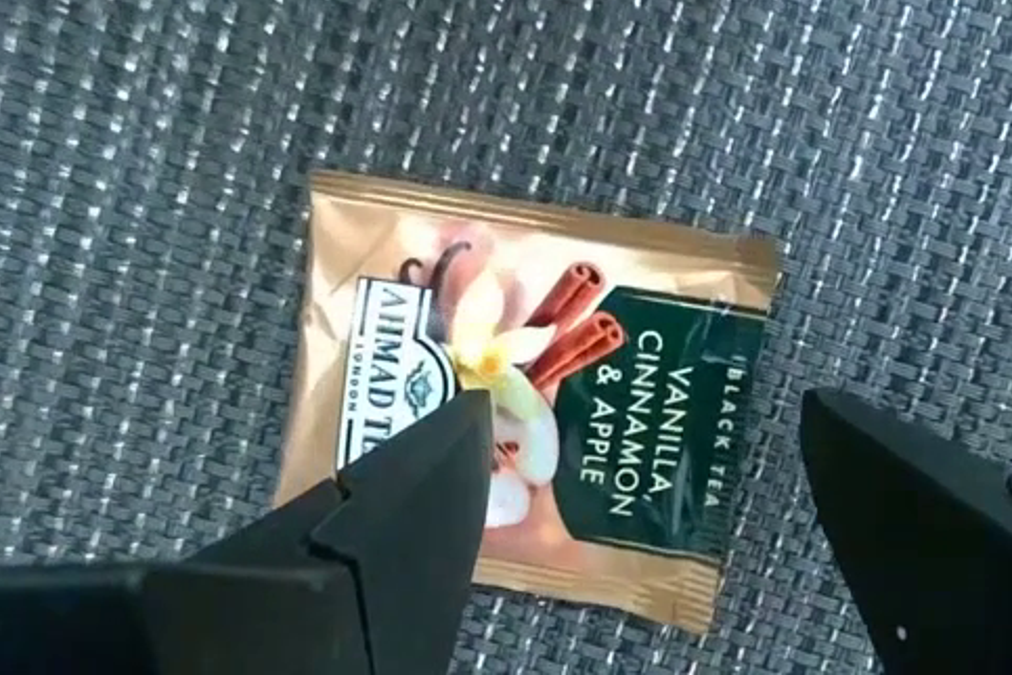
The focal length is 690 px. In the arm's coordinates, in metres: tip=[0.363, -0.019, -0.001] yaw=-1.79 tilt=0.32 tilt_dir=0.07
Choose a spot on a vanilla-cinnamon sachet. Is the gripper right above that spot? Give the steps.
Vanilla-cinnamon sachet: at (522, 407)
Going straight down, the gripper lands at: (658, 405)
Offset right in the image: about -0.024 m
Offset up in the image: about 0.000 m
Image right, in the arm's axes = (cos(yaw), sin(yaw)) = (cos(-1.79), sin(-1.79)) = (-0.217, -0.976)
Image up, in the arm's axes = (-sin(yaw), cos(yaw)) = (0.976, -0.217)
Move = offset right * image right + offset up * image up = -0.024 * (-0.217, -0.976) + 0.000 * (0.976, -0.217) = (0.005, 0.023) m
Target = tip + move = (0.363, -0.019) + (0.005, 0.023) = (0.368, 0.004) m
Distance to move = sqrt(0.005^2 + 0.023^2) = 0.024 m
Lined up (within 0.02 m)? 0.024 >= 0.02, so no
